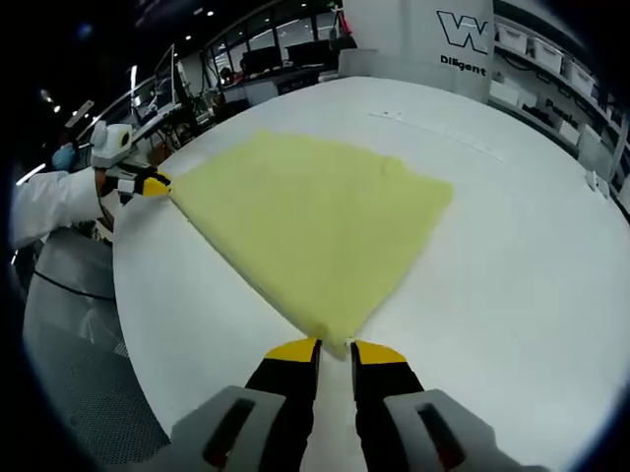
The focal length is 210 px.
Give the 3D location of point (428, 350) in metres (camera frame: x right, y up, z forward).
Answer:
(0.068, -0.070, 0.114)

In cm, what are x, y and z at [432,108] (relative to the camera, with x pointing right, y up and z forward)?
(27.6, 36.1, 40.1)

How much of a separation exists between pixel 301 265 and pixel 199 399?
0.466 ft

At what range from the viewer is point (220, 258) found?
0.18 meters

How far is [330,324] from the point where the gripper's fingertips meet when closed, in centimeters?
1.1

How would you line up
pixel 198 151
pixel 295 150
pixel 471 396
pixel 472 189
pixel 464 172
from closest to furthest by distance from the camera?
pixel 471 396 → pixel 472 189 → pixel 464 172 → pixel 295 150 → pixel 198 151

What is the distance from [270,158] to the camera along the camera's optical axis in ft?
0.92

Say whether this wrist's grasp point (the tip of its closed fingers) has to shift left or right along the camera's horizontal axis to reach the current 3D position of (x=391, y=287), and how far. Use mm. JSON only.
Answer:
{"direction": "right", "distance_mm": 36}

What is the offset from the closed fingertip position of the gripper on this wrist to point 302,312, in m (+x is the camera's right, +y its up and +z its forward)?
(-0.028, 0.009, 0.014)

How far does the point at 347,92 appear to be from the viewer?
52.7 centimetres

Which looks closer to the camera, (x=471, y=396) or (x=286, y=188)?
(x=471, y=396)

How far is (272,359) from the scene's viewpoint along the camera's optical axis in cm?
8.5

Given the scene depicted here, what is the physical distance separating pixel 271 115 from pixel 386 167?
39.3cm

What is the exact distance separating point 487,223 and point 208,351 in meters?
0.28

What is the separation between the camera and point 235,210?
21.7cm

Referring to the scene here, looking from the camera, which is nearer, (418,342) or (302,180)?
(418,342)

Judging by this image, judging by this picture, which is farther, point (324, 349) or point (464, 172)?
point (464, 172)

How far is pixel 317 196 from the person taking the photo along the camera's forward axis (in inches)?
8.30

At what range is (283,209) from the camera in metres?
0.20

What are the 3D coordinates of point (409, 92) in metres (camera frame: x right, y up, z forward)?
(0.283, 0.523, 0.519)

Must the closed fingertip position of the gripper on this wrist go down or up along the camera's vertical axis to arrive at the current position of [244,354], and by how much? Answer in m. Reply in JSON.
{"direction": "down", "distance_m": 0.023}

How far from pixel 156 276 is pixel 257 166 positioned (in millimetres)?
201

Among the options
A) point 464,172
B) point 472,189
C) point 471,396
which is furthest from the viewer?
point 464,172

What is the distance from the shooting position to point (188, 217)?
0.23m

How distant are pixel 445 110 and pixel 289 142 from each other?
1.409 feet

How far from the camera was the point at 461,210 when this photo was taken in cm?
18.2

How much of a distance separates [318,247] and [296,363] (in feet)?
0.34
